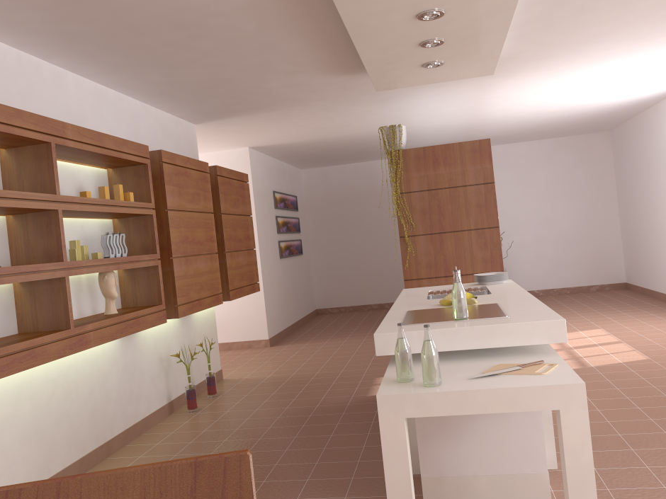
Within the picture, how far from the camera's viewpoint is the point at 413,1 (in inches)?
121

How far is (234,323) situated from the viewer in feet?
25.9

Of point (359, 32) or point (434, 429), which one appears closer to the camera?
point (434, 429)

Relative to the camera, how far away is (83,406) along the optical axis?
3.83 metres

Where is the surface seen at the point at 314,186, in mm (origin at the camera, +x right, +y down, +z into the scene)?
(-321, -1076, 10707)

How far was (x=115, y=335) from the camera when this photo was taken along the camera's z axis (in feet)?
11.7

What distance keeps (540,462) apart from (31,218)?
8.82 feet

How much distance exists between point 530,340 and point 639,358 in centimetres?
307

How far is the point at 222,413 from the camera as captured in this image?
15.9 feet

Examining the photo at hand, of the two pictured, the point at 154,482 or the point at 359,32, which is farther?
the point at 359,32

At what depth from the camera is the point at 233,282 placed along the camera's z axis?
5.63 m

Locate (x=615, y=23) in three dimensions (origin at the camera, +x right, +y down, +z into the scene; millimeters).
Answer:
(1914, -1533, 4245)

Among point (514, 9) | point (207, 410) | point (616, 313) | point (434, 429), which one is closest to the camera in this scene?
point (434, 429)

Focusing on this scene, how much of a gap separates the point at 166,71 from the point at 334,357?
3.58 m

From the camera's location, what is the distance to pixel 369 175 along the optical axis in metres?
10.5

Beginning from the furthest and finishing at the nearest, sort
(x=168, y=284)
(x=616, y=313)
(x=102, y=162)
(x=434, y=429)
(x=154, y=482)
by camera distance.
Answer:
1. (x=616, y=313)
2. (x=168, y=284)
3. (x=102, y=162)
4. (x=434, y=429)
5. (x=154, y=482)

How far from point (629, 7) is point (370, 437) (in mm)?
3140

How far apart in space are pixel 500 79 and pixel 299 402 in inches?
129

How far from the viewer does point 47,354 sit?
296 centimetres

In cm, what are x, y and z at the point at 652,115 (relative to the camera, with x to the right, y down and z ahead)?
(404, -169, 793)

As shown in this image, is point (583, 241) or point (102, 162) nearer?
point (102, 162)

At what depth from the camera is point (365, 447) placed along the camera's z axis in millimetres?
3709

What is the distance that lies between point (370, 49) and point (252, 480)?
3563 millimetres
